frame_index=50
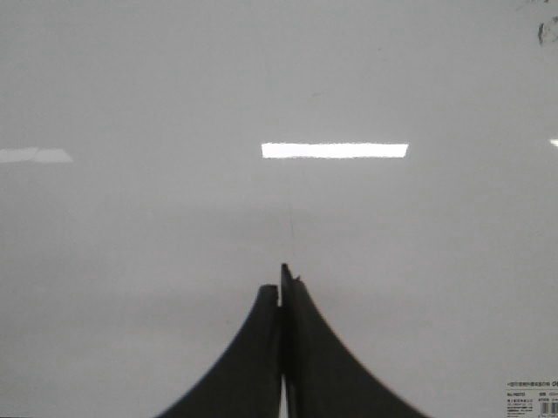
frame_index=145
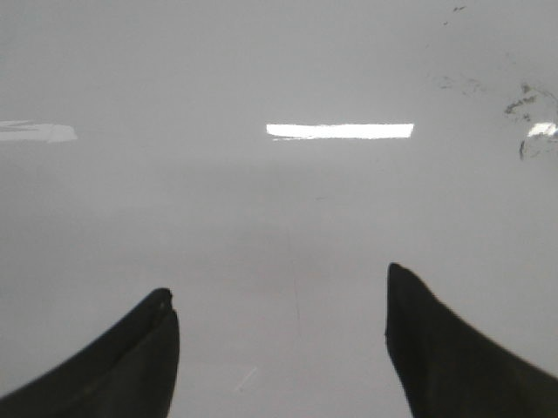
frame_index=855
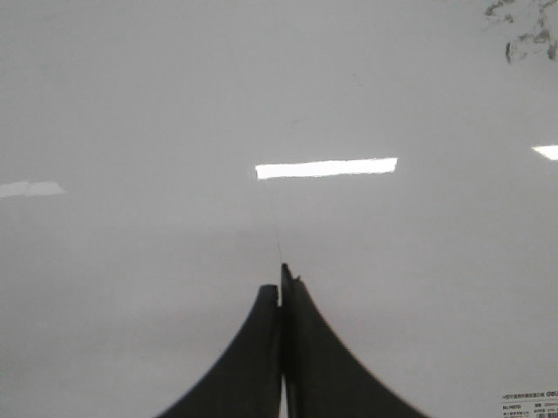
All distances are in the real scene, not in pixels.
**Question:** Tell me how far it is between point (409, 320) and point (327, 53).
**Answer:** 20.6 centimetres

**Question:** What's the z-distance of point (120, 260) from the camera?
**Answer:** 32.7 centimetres

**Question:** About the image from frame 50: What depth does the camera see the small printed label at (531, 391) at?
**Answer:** 31.8 centimetres

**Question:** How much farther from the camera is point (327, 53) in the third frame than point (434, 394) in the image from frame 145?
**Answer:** 22.8 centimetres

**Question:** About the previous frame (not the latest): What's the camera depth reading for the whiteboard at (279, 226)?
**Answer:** 35.5 centimetres

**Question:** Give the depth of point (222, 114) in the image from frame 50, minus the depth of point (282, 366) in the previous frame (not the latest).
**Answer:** -6.1 centimetres

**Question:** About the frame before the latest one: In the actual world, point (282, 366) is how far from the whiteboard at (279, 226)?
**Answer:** 12.4 centimetres

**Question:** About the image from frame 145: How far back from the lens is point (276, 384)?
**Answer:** 37.9 centimetres

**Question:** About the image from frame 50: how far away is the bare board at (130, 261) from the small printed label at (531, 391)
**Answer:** 31.3 centimetres

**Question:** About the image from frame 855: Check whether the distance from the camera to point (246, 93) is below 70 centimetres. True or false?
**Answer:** True

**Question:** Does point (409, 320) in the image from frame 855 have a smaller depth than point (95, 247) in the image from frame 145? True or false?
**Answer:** True

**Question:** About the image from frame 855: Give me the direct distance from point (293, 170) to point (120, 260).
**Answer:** 14.8 centimetres

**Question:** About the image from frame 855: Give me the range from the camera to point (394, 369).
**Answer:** 32.1 centimetres

